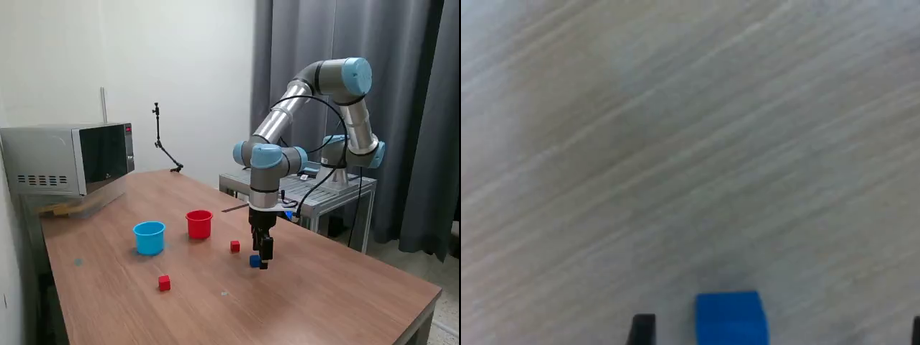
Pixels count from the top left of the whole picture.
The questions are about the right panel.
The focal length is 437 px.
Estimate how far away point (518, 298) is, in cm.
18.2
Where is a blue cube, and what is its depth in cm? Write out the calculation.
Pixel: (731, 318)
Edges: (695, 318), (765, 318)
Size in pixels = 765 - 695 = 70 px
Actual size ≈ 2.5 cm
Depth = focal length × actual size / size in pixels = 437 × 2.5 / 70 = 15.6 cm
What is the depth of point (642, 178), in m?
0.173
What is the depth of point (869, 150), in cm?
16.8
